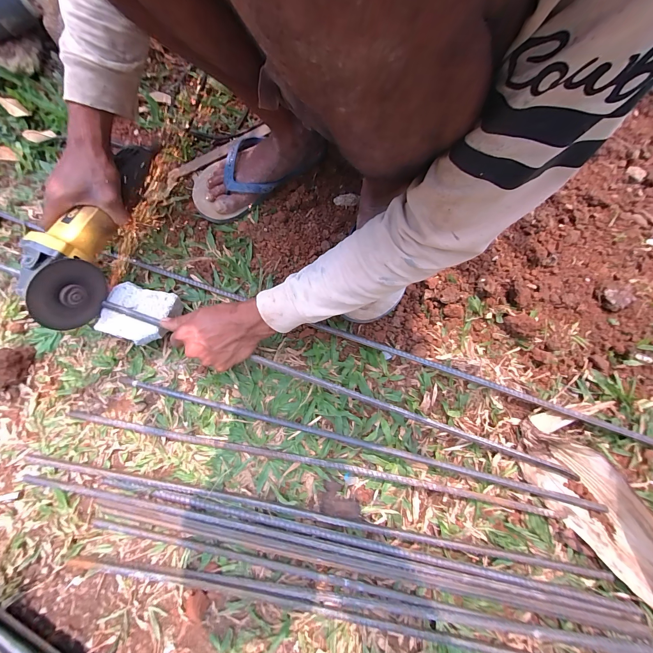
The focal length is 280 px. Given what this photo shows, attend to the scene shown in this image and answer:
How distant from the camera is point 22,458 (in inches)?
15.89

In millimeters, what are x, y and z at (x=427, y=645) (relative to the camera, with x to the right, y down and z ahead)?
(123, 388, 345)

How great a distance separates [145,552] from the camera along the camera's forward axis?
0.382m

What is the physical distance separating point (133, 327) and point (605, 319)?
73.9 centimetres

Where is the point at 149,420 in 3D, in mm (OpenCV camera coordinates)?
(-264, 141, 423)

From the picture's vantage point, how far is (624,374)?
43.9 centimetres

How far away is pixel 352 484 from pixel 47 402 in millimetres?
473

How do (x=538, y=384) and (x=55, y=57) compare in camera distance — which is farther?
(x=55, y=57)

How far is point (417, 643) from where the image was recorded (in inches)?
14.06

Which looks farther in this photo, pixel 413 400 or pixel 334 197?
pixel 334 197

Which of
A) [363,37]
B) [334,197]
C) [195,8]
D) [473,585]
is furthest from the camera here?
[334,197]

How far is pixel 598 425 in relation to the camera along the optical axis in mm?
406

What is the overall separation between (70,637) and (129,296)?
1.461 feet

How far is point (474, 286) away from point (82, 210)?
23.32 inches

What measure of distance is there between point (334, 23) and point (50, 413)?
22.70 inches

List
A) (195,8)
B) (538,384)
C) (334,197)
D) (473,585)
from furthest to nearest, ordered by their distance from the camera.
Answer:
1. (334,197)
2. (538,384)
3. (473,585)
4. (195,8)

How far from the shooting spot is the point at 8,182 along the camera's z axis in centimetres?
54.8

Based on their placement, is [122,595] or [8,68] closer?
[122,595]

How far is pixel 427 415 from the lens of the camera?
16.73 inches

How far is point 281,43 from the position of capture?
10.1 cm

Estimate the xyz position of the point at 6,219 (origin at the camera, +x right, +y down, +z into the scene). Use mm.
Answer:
(-581, -195, 514)

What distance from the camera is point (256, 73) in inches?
11.98

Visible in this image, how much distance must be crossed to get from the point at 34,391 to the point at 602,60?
2.247 feet
